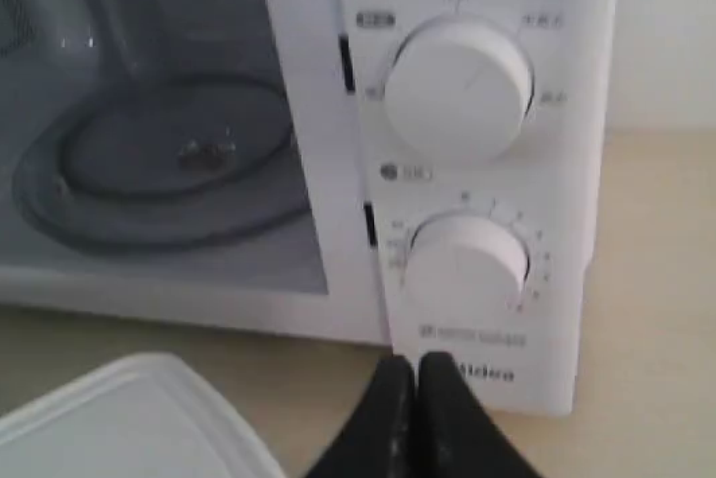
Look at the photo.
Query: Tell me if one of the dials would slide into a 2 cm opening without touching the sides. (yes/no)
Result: no
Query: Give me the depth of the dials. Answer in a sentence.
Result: I'd say 19.9 cm.
